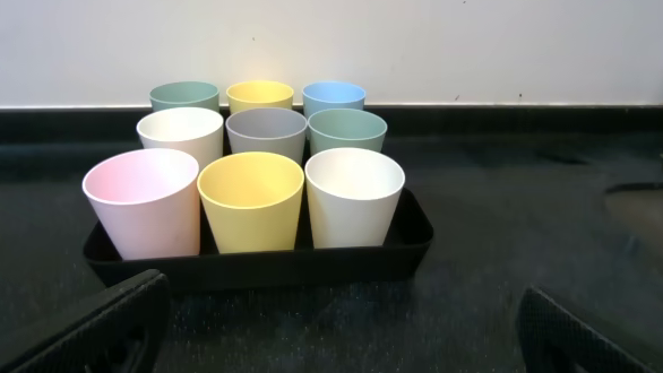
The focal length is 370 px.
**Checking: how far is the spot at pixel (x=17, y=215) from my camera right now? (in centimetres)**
34.6

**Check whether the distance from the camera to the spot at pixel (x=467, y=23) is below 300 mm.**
no

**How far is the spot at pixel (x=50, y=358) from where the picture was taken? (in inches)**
2.5

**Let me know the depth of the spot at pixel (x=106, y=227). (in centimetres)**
24.1

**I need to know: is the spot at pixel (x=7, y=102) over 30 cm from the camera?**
yes

